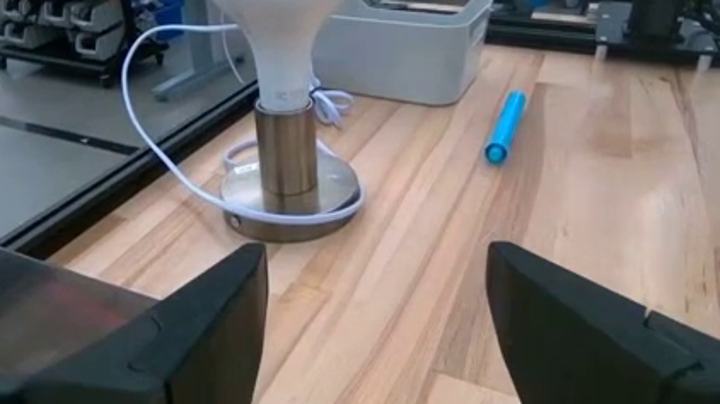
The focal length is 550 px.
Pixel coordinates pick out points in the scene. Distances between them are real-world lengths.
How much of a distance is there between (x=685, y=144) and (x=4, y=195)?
224.8cm

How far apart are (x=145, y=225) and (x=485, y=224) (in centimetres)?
23.5

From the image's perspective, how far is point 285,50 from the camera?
32.3 cm

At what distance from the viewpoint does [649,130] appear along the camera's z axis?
51.0cm

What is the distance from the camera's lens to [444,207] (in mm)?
401

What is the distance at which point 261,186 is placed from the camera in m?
0.387

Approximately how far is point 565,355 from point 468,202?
12.97 inches

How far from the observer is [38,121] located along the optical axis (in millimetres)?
2585

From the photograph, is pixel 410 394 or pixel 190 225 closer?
pixel 410 394

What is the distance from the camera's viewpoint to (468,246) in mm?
362

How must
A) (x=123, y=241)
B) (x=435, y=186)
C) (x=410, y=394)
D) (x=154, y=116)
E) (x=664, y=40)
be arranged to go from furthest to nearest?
(x=154, y=116) > (x=664, y=40) > (x=435, y=186) > (x=123, y=241) > (x=410, y=394)

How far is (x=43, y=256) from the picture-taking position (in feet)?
1.131

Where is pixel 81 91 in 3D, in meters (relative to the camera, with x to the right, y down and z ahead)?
(-1.542, -0.612, 2.939)

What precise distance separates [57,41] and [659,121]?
338.7 cm

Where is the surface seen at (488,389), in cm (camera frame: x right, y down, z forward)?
(6.0, 8.8, 26.8)

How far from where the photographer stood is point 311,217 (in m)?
0.358

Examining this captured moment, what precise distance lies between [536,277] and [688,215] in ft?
1.192

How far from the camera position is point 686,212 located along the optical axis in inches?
15.65

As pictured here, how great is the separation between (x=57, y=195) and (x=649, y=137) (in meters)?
2.079

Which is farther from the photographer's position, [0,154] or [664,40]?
[0,154]

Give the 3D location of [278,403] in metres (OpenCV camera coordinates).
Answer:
(-0.038, 0.094, 0.260)

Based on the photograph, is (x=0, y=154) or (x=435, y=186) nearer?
(x=435, y=186)

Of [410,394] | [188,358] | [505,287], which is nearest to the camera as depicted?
[188,358]
